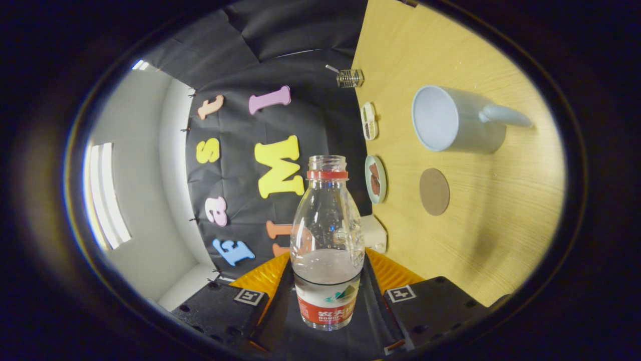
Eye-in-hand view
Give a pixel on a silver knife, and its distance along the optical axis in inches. silver knife not visible
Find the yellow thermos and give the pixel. no yellow thermos visible
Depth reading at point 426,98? around 3.8 inches
